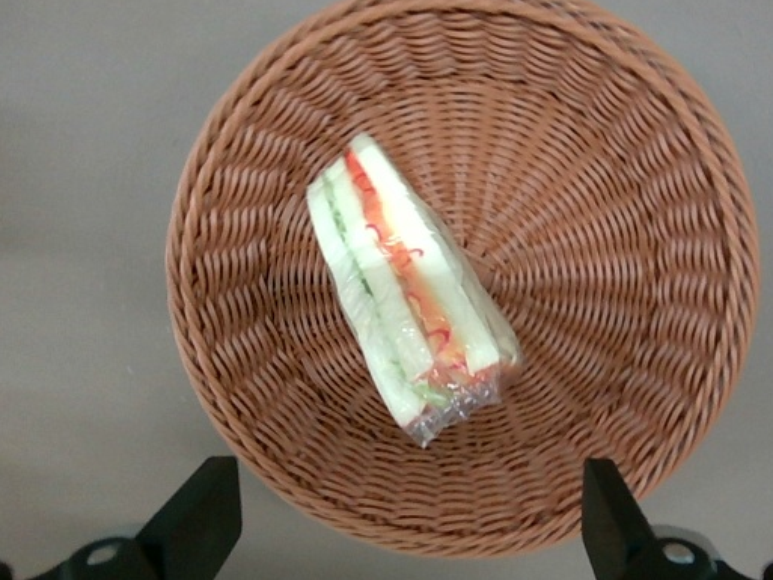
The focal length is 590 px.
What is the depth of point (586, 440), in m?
0.329
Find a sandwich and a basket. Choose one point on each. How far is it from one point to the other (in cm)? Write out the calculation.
Sandwich: pixel (403, 280), depth ~ 24.5 cm
Basket: pixel (638, 213), depth ~ 32.3 cm
Gap in the image plane ~ 12.8 cm
Depth gap = 32.3 - 24.5 = 7.8 cm
Distance = sqrt(gap in the image plane**2 + depth gap**2) = sqrt(12.8**2 + 7.8**2) = 15.0 cm
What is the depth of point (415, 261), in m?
0.248
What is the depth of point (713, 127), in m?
0.271
